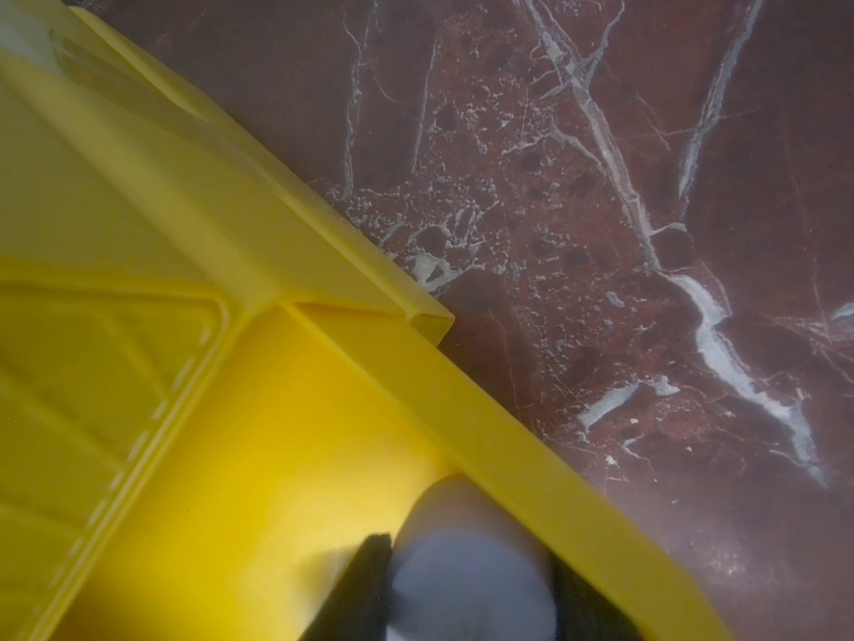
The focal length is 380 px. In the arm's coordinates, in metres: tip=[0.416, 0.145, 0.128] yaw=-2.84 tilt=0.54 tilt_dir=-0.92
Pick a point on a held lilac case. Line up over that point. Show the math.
Held lilac case: pixel (472, 608)
Spot straight below the gripper: (469, 553)
Error right in the image: about 0.004 m
Error up in the image: about 0.000 m
Image right, in the arm's axes = (cos(yaw), sin(yaw)) = (cos(-2.84), sin(-2.84)) = (-0.955, -0.297)
Image up, in the arm's axes = (-sin(yaw), cos(yaw)) = (0.297, -0.955)
Move = error right * image right + error up * image up = 0.004 * (-0.955, -0.297) + 0.000 * (0.297, -0.955) = (-0.004, -0.001) m
Target = tip + move = (0.416, 0.145) + (-0.004, -0.001) = (0.412, 0.144) m
Distance to move = sqrt((-0.004)^2 + (-0.001)^2) = 0.004 m
Lined up before the move (within 0.02 m)? 0.004 < 0.02, so yes
